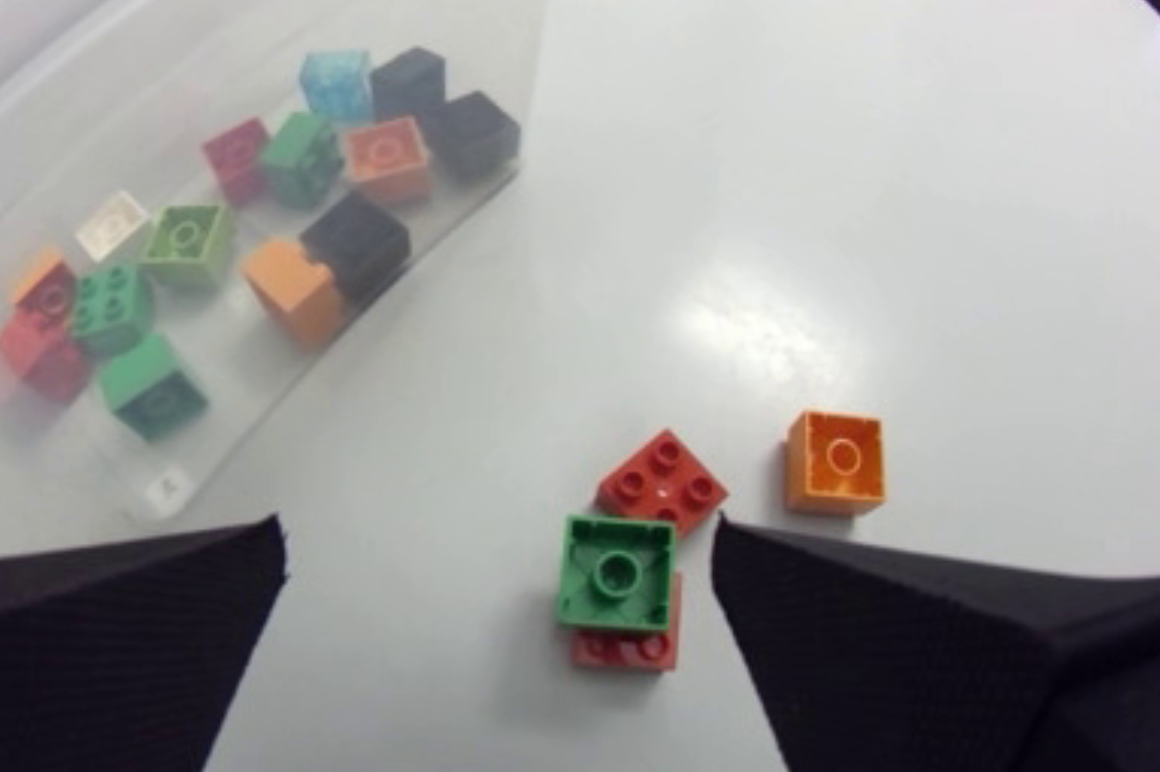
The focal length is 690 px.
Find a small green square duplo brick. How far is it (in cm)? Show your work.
Position in the image: (616, 579)
Opposite edges: (560, 570), (672, 578)
Span in pixels = sqrt((672 - 560)**2 + (578 - 570)**2) = 112 px
True span ~ 3.3 cm
Distance from the camera = focal length * true span / span in pixels = 690 * 3.3 / 112 = 20.3 cm
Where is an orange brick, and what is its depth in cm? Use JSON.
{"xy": [837, 482], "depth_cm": 21.6}
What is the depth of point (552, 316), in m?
0.27
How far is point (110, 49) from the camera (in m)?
0.10
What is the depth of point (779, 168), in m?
0.30
